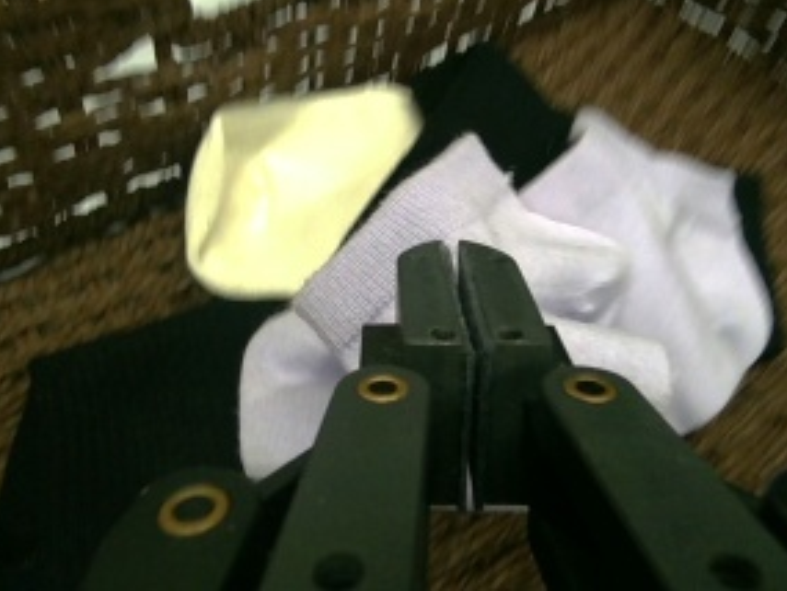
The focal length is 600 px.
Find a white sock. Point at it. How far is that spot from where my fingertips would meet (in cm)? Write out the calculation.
Where the fingertips would meet: at (441, 299), depth ≈ 11.4 cm
White sock: at (619, 189), depth ≈ 16.7 cm
Forward = object depth - fingertip depth = 16.7 - 11.4 = 5.3 cm
Right of the fingertips ≈ 5.5 cm
Down from the fingertips ≈ -2.7 cm
Total distance = √(forward² + right² + down²) = √(5.3² + 5.5² + (-2.7)²) = 8.1 cm
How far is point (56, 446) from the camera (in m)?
0.159
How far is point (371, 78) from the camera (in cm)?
23.1
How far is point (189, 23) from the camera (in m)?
0.172
